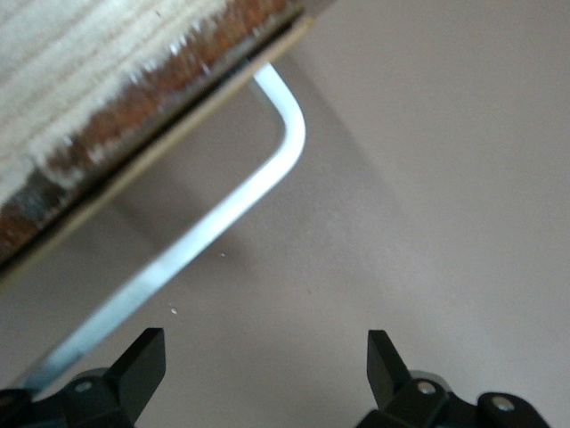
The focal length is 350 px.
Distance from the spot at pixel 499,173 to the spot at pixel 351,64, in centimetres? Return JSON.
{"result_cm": 16.9}

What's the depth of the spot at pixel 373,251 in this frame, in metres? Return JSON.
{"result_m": 0.291}

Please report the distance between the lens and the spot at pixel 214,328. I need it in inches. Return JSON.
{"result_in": 10.5}

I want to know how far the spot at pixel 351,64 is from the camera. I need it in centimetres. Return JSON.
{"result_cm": 26.9}

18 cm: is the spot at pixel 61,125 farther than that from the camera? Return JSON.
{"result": false}

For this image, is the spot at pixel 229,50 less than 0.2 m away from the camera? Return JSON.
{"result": true}

